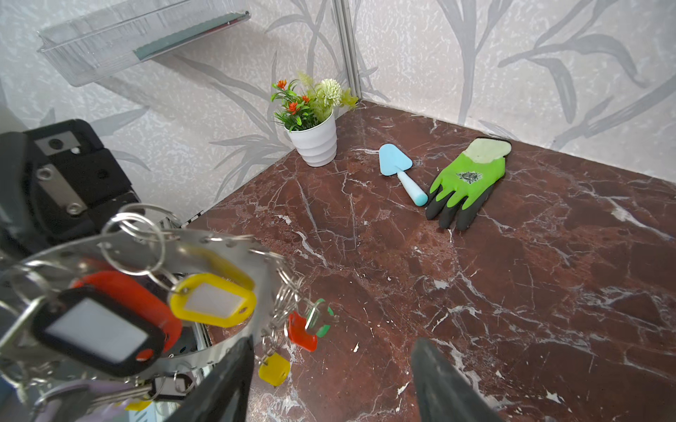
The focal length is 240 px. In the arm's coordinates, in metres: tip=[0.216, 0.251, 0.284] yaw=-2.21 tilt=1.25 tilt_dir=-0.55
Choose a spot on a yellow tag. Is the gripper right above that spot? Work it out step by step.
Yellow tag: pixel (195, 298)
Where the gripper would land: below the image
Gap right in the image ≈ -0.057 m
Gap up in the image ≈ 0.020 m
Image right, in the arm's axes = (cos(yaw), sin(yaw)) = (cos(-2.21), sin(-2.21)) = (-0.597, -0.803)
Image up, in the arm's axes = (-sin(yaw), cos(yaw)) = (0.803, -0.597)
Move = gap right · image right + gap up · image up = -0.057 · (-0.597, -0.803) + 0.020 · (0.803, -0.597) = (0.050, 0.034) m
Goal = tip + move = (0.216, 0.251) + (0.050, 0.034) = (0.266, 0.285) m
Distance to move = √(0.050² + 0.034²) = 0.060 m
Lined up (within 0.02 m)? 0.060 ≥ 0.02, so no
